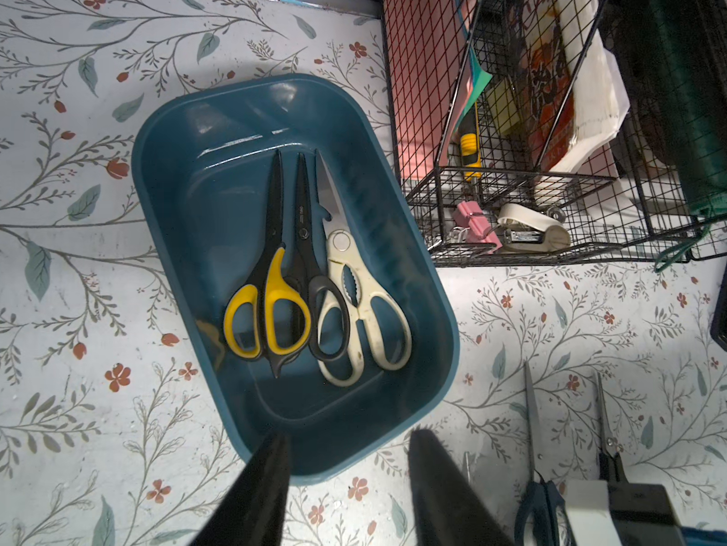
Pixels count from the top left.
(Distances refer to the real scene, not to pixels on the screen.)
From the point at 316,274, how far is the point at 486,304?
17.6 centimeters

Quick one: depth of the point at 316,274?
25.4 centimeters

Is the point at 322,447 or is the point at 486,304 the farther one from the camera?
The point at 486,304

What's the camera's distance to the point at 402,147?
30.6 centimeters

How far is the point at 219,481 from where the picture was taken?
21.7 centimeters

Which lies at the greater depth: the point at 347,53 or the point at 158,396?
The point at 347,53

